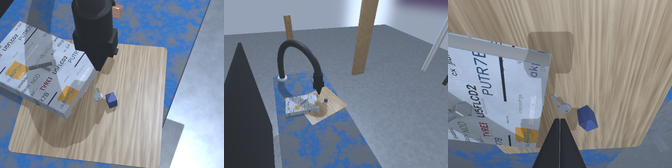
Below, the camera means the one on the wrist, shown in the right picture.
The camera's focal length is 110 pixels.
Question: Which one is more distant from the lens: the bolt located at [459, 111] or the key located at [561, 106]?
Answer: the key

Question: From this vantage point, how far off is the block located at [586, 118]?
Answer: 160 millimeters

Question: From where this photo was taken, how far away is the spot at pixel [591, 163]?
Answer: 321 millimeters

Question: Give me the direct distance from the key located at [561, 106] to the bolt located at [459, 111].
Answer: 125 millimeters

